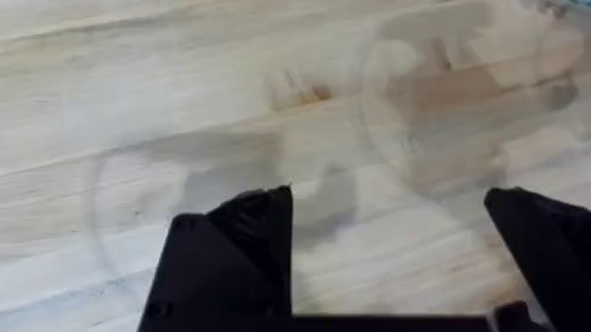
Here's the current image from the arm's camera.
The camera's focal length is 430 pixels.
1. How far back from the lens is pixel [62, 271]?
0.460 m
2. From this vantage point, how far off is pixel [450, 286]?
0.551 m
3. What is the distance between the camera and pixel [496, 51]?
0.565 m
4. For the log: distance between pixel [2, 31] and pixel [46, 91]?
0.075 m
